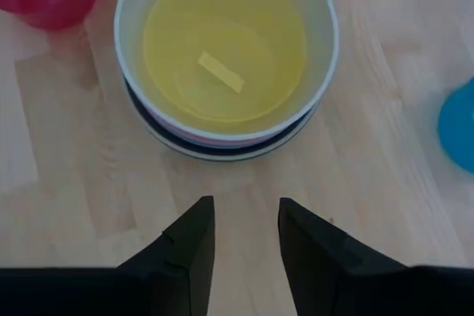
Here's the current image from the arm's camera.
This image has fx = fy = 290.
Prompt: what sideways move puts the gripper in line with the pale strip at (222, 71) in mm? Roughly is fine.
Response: 5 millimetres to the left.

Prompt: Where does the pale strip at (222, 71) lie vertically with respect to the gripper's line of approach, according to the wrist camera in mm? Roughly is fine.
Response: 41 millimetres up.

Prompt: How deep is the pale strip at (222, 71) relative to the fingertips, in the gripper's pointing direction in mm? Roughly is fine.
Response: Approx. 164 millimetres.

